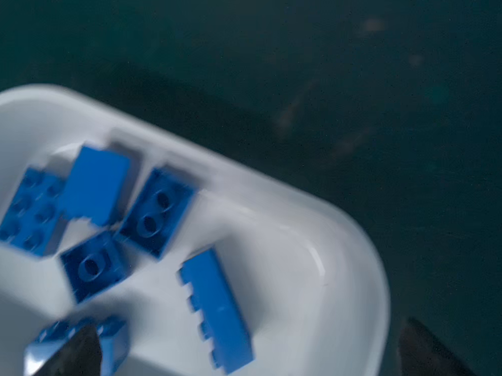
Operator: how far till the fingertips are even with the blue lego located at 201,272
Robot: 8.6 centimeters
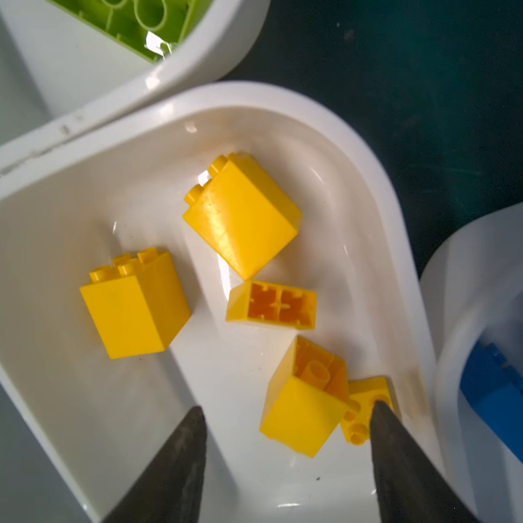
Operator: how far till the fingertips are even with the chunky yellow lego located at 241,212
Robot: 5.4 centimeters
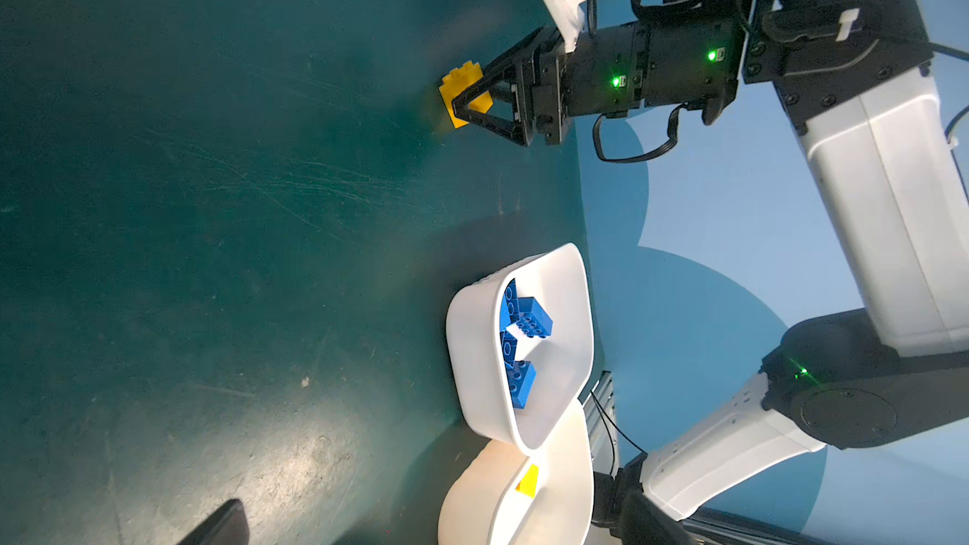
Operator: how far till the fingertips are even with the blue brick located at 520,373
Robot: 25.8 centimeters
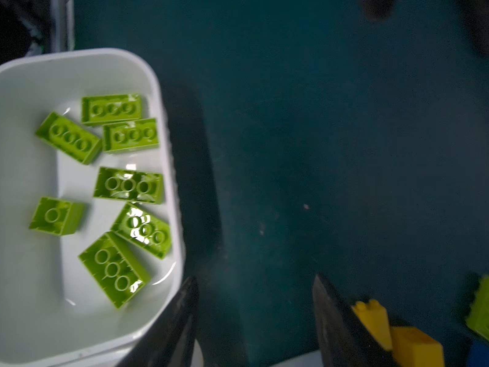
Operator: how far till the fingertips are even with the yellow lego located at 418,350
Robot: 4.7 centimeters
